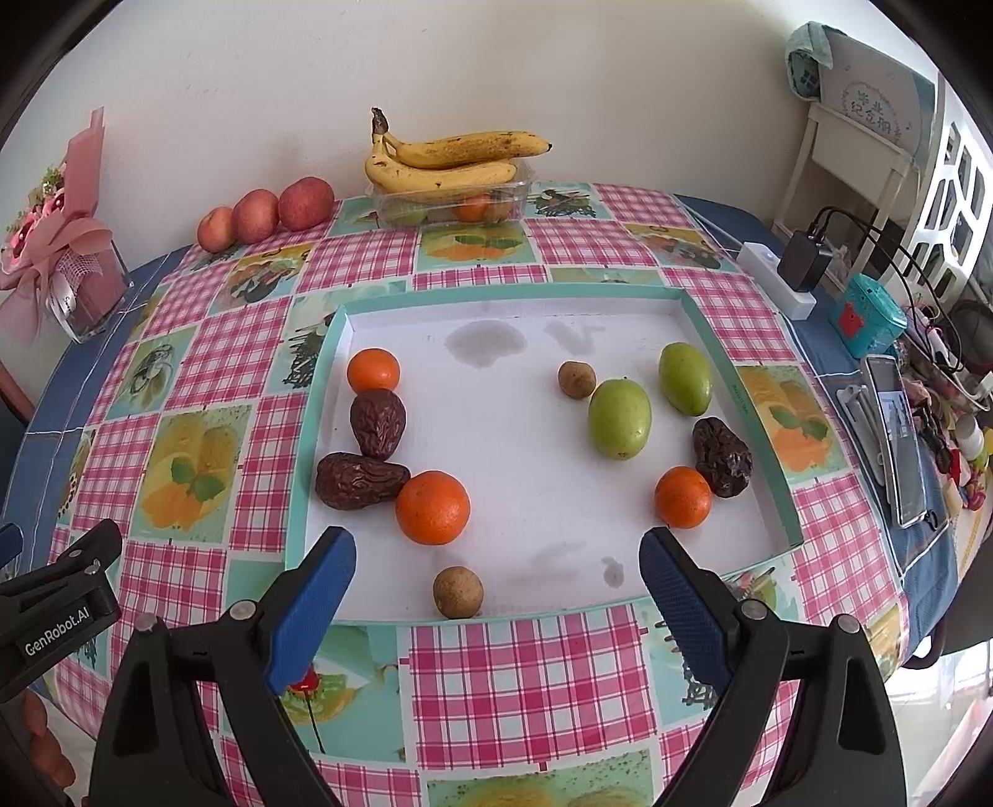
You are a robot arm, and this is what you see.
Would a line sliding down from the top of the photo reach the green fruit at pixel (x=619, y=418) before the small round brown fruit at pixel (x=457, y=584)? yes
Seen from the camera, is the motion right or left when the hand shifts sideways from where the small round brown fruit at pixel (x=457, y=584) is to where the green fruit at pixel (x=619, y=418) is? right
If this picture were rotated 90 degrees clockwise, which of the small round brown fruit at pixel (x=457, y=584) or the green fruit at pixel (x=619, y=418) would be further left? the small round brown fruit
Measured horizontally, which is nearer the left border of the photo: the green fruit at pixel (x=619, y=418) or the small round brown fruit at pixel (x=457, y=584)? the small round brown fruit
